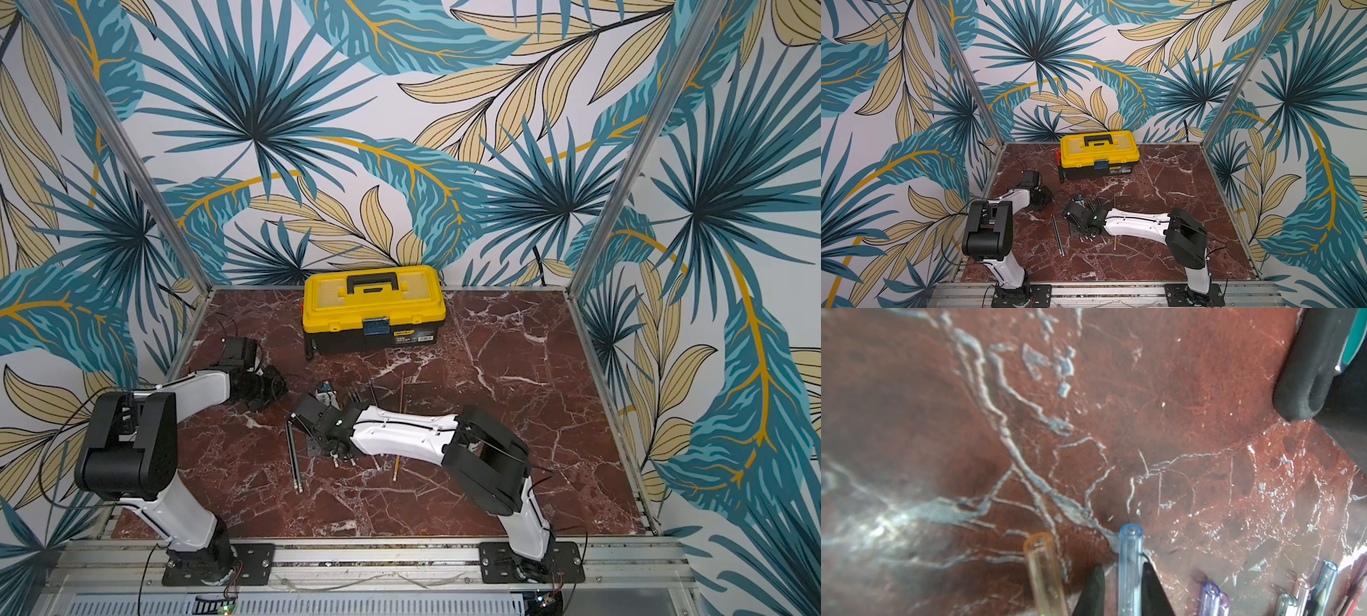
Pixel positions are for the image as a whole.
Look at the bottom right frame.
(1) my fingertips and the loose blue cover at pixel [1130, 579]: how far apart?
Solution: The gap from the gripper tips to the loose blue cover at pixel [1130, 579] is around 6 millimetres.
(2) Determine how far the end effector tips are from the loose orange cover at pixel [1045, 579].
Solution: The gap between the jaw tips and the loose orange cover at pixel [1045, 579] is about 31 millimetres.
